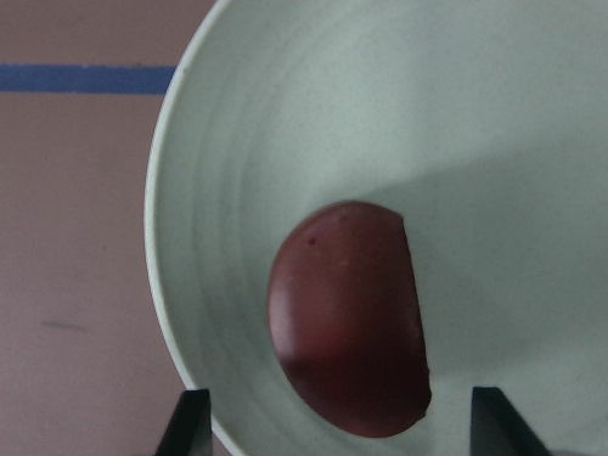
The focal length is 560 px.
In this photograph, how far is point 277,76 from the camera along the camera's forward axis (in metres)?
0.17

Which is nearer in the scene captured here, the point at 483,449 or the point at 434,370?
the point at 483,449

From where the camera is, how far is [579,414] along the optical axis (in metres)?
0.17

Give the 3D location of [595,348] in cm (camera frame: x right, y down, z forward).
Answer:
(8.8, 3.6, 17.1)

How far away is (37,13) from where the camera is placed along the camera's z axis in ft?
0.62

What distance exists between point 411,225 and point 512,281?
0.04m

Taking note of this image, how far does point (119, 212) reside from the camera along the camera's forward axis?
19.0 centimetres

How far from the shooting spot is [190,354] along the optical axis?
165 mm

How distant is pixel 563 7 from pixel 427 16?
0.130 feet

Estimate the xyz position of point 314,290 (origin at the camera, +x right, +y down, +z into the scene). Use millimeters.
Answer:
(3, 16, 142)

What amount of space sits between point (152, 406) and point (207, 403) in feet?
0.18

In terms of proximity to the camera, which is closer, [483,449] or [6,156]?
[483,449]

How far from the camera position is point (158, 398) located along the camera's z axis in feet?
0.63

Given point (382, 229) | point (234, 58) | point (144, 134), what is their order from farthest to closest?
point (144, 134) → point (234, 58) → point (382, 229)

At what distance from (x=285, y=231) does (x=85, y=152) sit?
0.243 ft

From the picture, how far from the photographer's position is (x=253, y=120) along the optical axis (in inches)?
6.88

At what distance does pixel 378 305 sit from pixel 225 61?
84 mm

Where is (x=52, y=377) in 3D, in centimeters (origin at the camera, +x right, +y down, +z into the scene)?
(-8.7, 5.2, 19.6)

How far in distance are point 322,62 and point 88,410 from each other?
141 mm

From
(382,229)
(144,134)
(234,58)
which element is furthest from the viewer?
(144,134)

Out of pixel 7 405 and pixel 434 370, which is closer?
pixel 434 370

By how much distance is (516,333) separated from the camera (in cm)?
17.4

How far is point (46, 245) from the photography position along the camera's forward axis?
19.4cm
